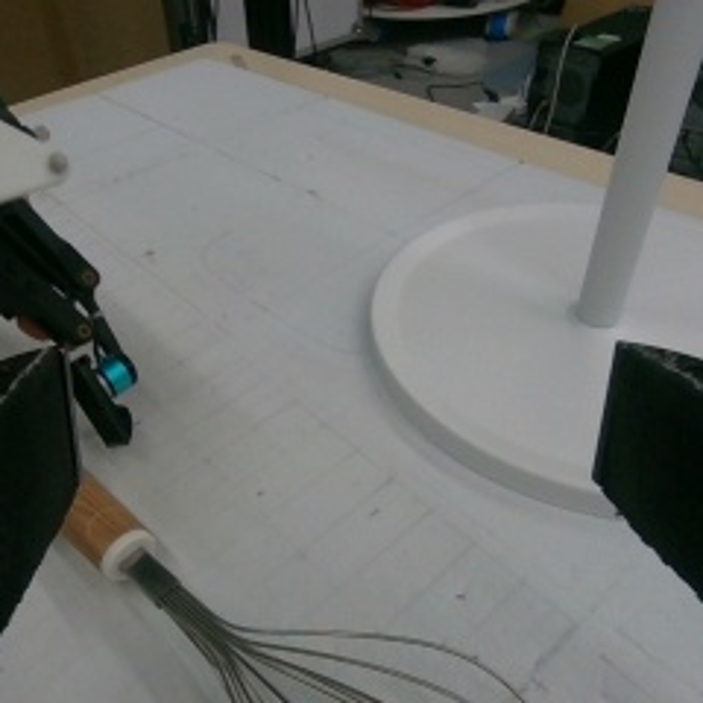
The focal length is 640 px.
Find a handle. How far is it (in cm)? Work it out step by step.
Pixel: (103, 531)
Opposite edges: (79, 552), (123, 504)
Apparent size = sqrt((123 - 79)**2 + (552 - 504)**2) = 65 px
True size ~ 2.1 cm
Distance from the camera = focal length * true size / apparent size = 640 * 2.1 / 65 = 20.7 cm
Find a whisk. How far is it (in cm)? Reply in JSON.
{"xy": [253, 654], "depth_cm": 20.2}
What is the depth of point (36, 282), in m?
0.242
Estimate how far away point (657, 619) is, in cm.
19.9
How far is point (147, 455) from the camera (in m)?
0.268
